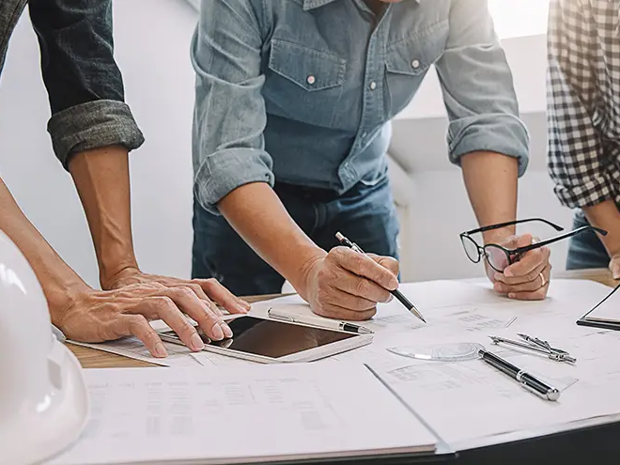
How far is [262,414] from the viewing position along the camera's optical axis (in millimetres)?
508

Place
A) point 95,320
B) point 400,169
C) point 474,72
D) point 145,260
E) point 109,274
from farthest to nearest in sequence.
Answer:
point 400,169, point 145,260, point 474,72, point 109,274, point 95,320

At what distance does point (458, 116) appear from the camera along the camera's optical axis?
127 centimetres

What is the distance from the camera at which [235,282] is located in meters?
1.32

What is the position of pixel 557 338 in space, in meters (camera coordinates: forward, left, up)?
(0.75, -0.25, -0.11)

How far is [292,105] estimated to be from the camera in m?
1.17

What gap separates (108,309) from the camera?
2.42ft

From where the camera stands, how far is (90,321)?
0.73m

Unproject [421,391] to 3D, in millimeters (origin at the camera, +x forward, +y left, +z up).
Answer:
(566, -87, -124)

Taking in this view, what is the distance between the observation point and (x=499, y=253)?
1047 millimetres

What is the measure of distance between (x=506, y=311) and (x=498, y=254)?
0.16m

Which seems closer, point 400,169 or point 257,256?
point 257,256

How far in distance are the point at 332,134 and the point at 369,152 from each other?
14 cm

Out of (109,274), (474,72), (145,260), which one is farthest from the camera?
(145,260)

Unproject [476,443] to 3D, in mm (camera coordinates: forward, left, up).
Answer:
(465, -106, -135)

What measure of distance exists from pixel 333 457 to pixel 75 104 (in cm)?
72

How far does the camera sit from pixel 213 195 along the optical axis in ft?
3.35

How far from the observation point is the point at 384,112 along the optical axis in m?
1.22

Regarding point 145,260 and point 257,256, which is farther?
point 145,260

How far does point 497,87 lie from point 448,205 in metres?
0.98

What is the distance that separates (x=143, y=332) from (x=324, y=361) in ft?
0.58

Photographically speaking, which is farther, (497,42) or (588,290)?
(497,42)

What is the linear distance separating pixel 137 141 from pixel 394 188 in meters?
1.32
